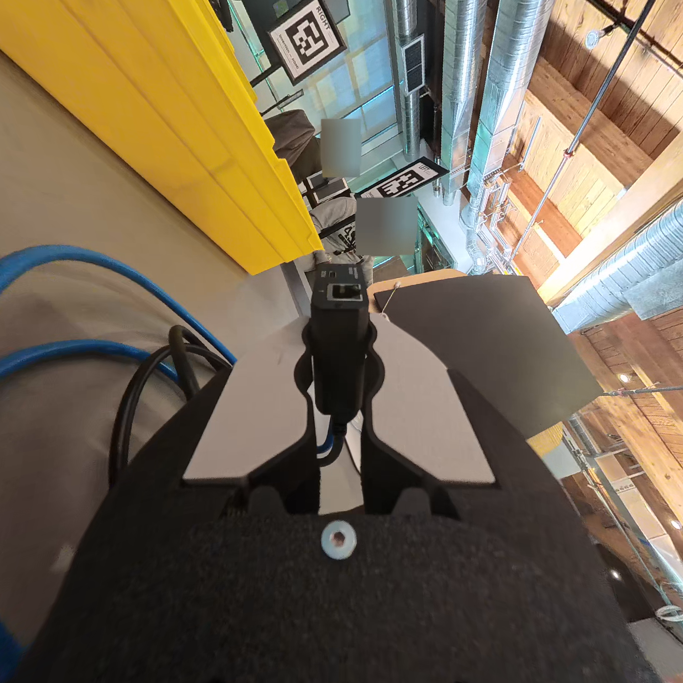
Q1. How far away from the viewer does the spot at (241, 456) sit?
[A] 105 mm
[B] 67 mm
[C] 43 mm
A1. B

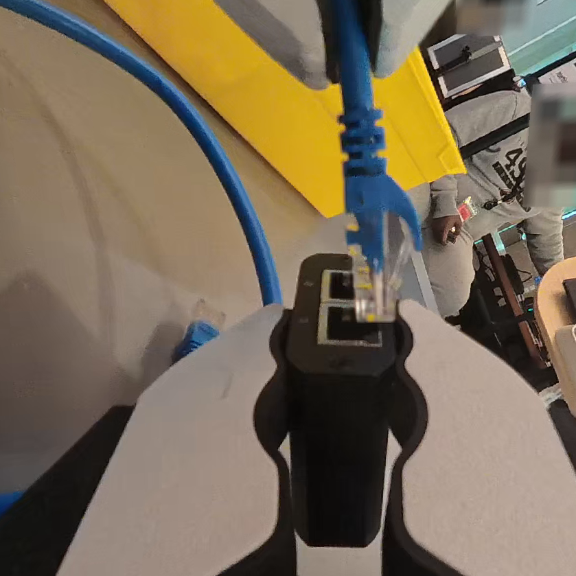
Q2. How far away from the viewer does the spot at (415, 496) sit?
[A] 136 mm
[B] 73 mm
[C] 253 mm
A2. B

